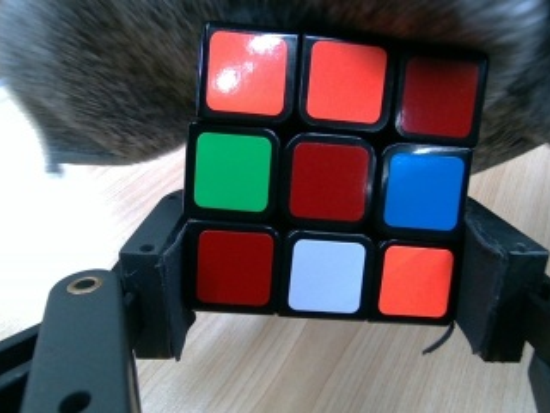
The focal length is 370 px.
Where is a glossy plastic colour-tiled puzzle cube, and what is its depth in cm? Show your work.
Location: (334, 129)
Endpoints: (186, 164), (466, 190)
Apparent size = √((466 - 186)² + (190 - 164)²) = 281 px
True size ≈ 6.1 cm
Depth = focal length · true size / apparent size = 370 · 6.1 / 281 = 8.0 cm
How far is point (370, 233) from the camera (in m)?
0.083
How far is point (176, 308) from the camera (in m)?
0.079
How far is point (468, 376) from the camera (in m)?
0.155
